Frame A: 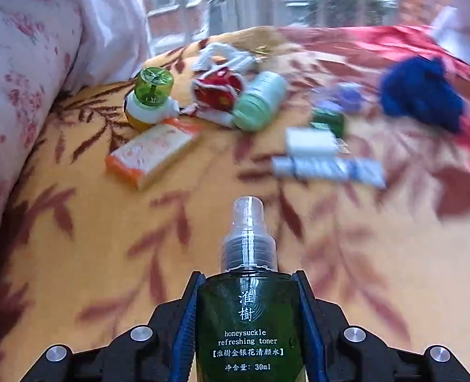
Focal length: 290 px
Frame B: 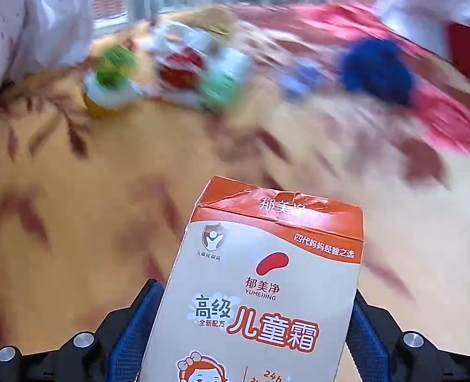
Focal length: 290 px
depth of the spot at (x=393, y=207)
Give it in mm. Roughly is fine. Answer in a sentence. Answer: In camera coordinates, the spot at (x=393, y=207) has a depth of 276 mm.
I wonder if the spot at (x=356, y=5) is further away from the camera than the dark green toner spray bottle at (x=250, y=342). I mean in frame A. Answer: Yes
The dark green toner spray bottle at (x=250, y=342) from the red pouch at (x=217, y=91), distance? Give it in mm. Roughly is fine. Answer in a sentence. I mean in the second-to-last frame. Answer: A string stretched from the dark green toner spray bottle at (x=250, y=342) to the red pouch at (x=217, y=91) would measure 322 mm.
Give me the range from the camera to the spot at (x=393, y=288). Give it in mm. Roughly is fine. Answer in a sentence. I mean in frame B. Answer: The camera sees the spot at (x=393, y=288) at a depth of 209 mm.
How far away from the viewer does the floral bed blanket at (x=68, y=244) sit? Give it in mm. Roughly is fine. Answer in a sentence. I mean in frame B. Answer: In camera coordinates, the floral bed blanket at (x=68, y=244) has a depth of 224 mm.
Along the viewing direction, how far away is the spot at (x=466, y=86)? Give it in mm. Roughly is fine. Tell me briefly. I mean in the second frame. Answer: The scene depth at the spot at (x=466, y=86) is 476 mm.
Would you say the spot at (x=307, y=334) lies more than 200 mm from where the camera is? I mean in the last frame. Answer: No
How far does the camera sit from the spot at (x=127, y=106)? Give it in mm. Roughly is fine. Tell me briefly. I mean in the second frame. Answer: The depth of the spot at (x=127, y=106) is 334 mm.
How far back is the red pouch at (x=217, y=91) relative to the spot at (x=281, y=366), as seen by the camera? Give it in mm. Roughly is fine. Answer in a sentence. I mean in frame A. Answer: Depth-wise, the red pouch at (x=217, y=91) exceeds the spot at (x=281, y=366) by 273 mm.
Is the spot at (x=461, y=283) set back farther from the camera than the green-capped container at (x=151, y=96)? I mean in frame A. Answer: No
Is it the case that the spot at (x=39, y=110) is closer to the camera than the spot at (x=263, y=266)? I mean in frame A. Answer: No
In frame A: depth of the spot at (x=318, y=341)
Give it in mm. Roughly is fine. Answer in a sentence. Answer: The distance from the camera to the spot at (x=318, y=341) is 72 mm.
